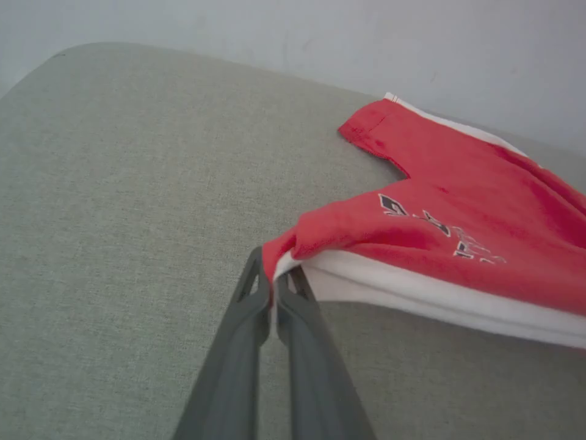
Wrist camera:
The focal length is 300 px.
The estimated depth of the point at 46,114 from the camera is 26 cm.
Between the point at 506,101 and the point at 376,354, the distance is 59 cm.
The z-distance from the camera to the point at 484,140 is 34 cm.
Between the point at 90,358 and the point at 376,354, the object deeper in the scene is the point at 376,354.
